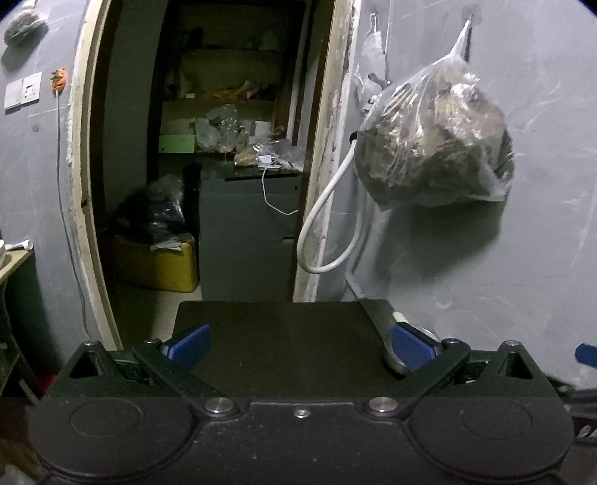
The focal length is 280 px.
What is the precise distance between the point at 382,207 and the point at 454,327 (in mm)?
266

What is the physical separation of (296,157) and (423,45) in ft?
2.927

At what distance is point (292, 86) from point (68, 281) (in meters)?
1.731

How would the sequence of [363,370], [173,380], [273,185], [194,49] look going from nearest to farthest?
[173,380], [363,370], [273,185], [194,49]

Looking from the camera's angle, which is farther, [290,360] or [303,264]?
[303,264]

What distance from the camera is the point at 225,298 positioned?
1.313 meters

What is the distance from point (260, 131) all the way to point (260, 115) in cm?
12.8

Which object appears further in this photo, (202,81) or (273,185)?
(202,81)

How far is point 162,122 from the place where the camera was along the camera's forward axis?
1.607 m

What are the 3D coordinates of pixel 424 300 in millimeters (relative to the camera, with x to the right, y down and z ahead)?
(250, 89, 531)

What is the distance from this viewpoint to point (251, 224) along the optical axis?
1169mm

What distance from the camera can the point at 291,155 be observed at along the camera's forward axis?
129.2 centimetres

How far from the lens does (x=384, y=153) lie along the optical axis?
396 mm

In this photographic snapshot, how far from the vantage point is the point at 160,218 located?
152.2 cm

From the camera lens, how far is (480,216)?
38.7 centimetres

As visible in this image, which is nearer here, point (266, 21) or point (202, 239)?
point (202, 239)

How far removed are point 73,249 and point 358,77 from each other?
96.3cm

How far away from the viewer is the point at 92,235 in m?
0.700

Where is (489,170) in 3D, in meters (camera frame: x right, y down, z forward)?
(0.242, -0.111, 0.288)

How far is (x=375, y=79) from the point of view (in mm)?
524

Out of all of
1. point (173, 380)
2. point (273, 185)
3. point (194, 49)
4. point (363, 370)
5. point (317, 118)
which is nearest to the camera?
point (173, 380)

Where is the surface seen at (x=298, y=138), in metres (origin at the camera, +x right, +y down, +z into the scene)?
(-0.027, -0.722, 1.589)

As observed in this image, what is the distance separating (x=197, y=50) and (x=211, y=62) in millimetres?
150
